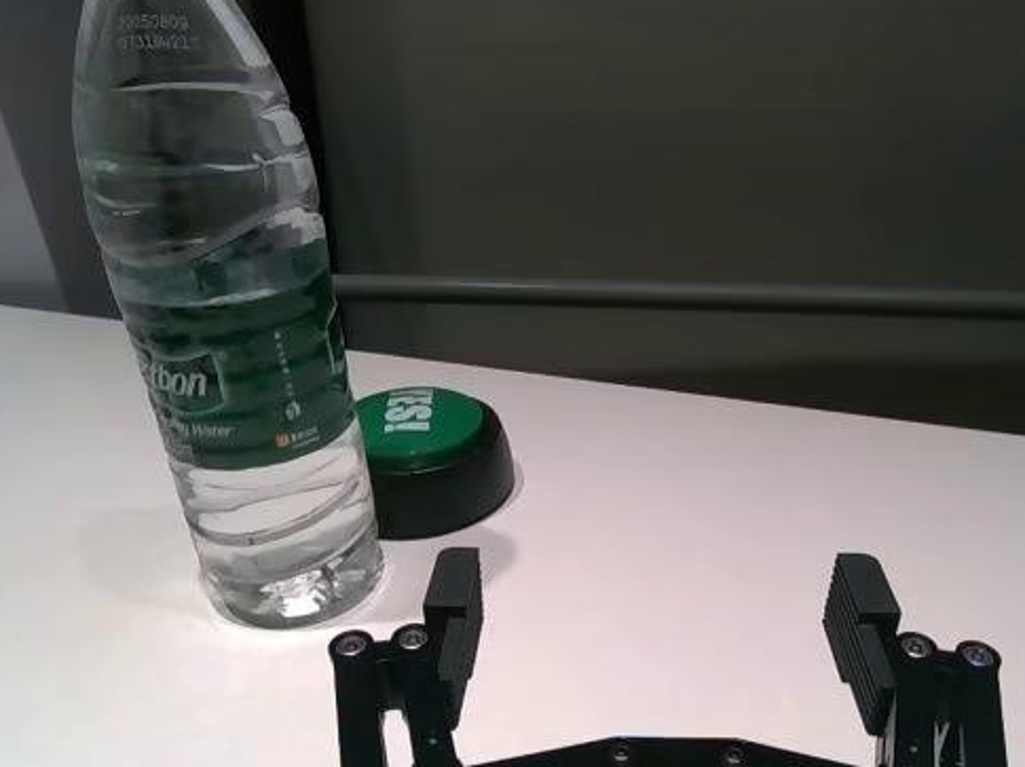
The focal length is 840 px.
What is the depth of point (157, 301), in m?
0.230
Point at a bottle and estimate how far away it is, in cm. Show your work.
Position in the image: (189, 140)
Edges: (118, 305), (328, 265)
Apparent size = sqrt((328 - 118)^2 + (305 - 265)^2) = 214 px
Real size: about 5.9 cm
Distance from the camera = focal length * real size / apparent size = 840 * 5.9 / 214 = 23.2 cm
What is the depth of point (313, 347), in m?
0.255
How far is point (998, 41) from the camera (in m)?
0.733
